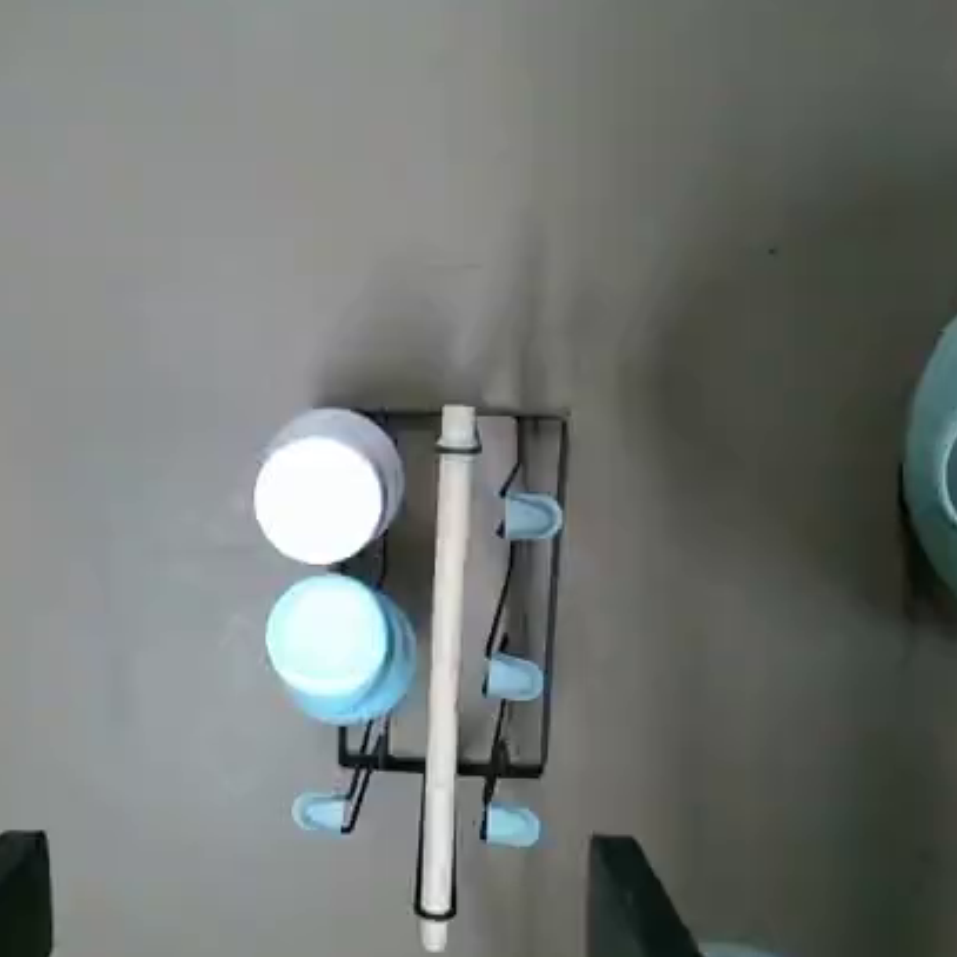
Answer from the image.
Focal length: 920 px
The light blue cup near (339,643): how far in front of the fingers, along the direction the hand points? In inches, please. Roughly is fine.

10 inches

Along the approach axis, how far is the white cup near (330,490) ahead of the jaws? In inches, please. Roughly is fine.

10 inches

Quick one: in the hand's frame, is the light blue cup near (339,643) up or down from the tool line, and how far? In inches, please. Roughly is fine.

down: 1 inch

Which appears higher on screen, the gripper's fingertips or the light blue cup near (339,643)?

the light blue cup near (339,643)

